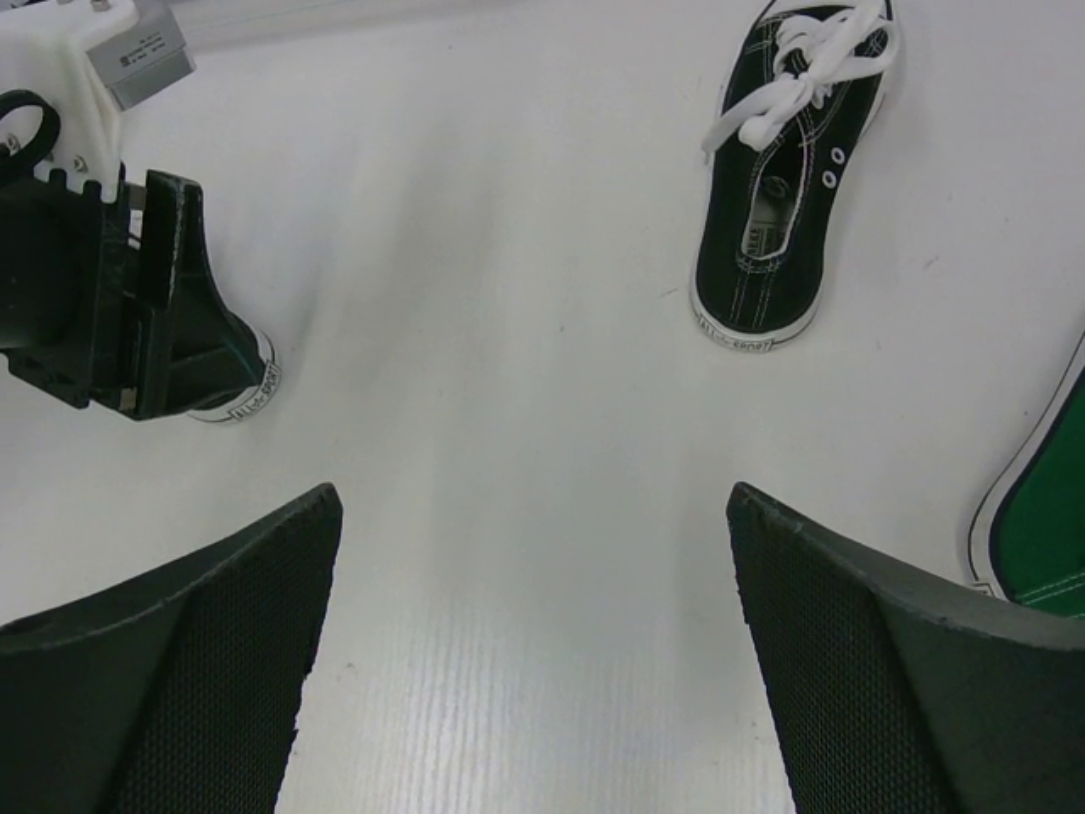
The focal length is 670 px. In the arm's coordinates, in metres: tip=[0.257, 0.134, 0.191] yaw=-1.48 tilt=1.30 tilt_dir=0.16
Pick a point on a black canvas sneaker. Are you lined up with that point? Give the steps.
Black canvas sneaker: at (804, 94)
Where the gripper would land if it went straight down: (619, 610)
Error right in the image ≈ 0.104 m
Error up in the image ≈ 0.205 m
Image right, in the arm's axes = (cos(yaw), sin(yaw)) = (cos(-1.48), sin(-1.48)) = (0.091, -0.996)
Image up, in the arm's axes = (-sin(yaw), cos(yaw)) = (0.996, 0.091)
Move = error right × image right + error up × image up = 0.104 × (0.091, -0.996) + 0.205 × (0.996, 0.091) = (0.214, -0.085) m
New position = tip + move = (0.257, 0.134) + (0.214, -0.085) = (0.471, 0.049) m
Length of the move = √(0.214² + (-0.085)²) = 0.230 m
Lined up (within 0.02 m)? 0.230 ≥ 0.02, so no
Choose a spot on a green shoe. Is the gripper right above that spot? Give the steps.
Green shoe: at (1026, 538)
Where the gripper would land if it went straight down: (619, 610)
Error right in the image ≈ 0.160 m
Error up in the image ≈ 0.015 m
Image right, in the arm's axes = (cos(yaw), sin(yaw)) = (cos(-1.48), sin(-1.48)) = (0.091, -0.996)
Image up, in the arm's axes = (-sin(yaw), cos(yaw)) = (0.996, 0.091)
Move = error right × image right + error up × image up = 0.160 × (0.091, -0.996) + 0.015 × (0.996, 0.091) = (0.029, -0.158) m
New position = tip + move = (0.257, 0.134) + (0.029, -0.158) = (0.286, -0.024) m
Length of the move = √(0.029² + (-0.158)²) = 0.161 m
Lined up (within 0.02 m)? 0.161 ≥ 0.02, so no
